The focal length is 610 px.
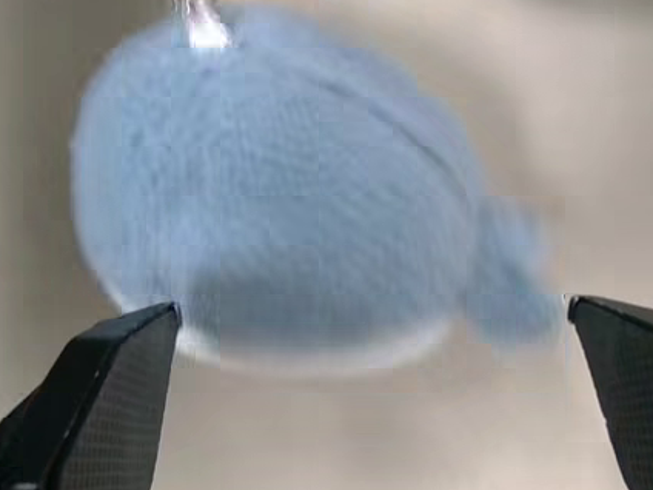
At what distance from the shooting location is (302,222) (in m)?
0.098

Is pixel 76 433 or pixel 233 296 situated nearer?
pixel 76 433

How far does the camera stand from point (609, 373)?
96mm

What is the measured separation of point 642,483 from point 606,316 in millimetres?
26

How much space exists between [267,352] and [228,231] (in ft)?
0.074

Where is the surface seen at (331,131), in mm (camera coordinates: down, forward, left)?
(-18, 99, -1)

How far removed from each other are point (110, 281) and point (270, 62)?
0.048 metres

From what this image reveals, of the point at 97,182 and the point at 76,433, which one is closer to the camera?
the point at 76,433

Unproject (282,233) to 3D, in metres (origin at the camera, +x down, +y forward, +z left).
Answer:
(-0.002, 0.098, 0.007)

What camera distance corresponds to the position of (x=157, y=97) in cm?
10.2

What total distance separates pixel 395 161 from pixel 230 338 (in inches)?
1.61

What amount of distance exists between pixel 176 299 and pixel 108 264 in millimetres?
16

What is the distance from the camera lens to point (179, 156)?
0.099 meters

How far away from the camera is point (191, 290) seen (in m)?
0.101

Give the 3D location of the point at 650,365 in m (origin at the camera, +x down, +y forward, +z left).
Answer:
(0.017, 0.083, -0.044)

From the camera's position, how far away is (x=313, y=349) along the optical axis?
0.347 feet

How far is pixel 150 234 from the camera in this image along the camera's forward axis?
10.2cm

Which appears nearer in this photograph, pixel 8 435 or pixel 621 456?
pixel 8 435

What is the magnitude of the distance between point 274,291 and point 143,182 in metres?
0.029

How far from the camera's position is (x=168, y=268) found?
10.1 centimetres

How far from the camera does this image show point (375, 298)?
0.337ft
